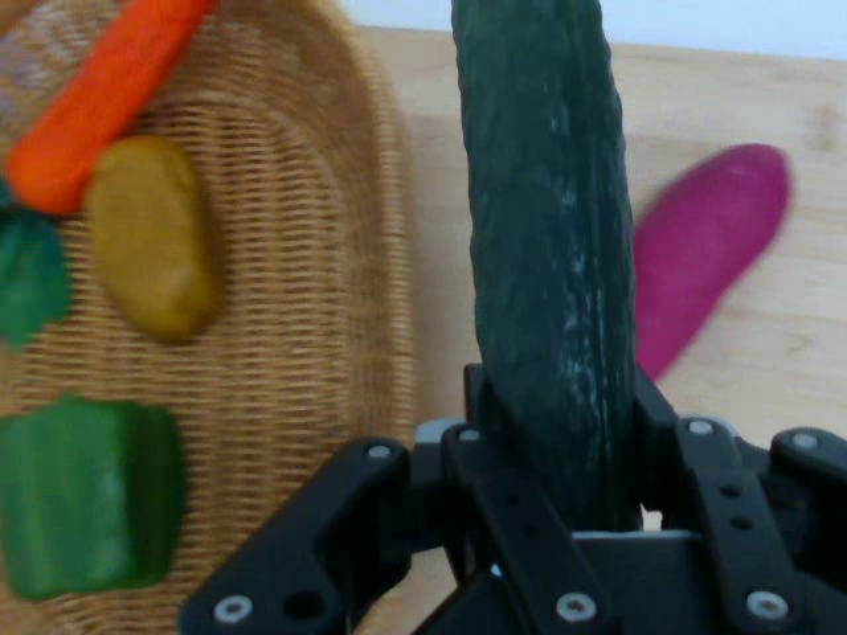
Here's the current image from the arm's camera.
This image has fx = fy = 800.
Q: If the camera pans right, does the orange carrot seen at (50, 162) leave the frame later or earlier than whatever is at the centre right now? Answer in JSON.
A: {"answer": "earlier"}
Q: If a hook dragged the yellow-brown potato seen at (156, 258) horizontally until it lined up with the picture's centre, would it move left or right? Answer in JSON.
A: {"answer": "right"}
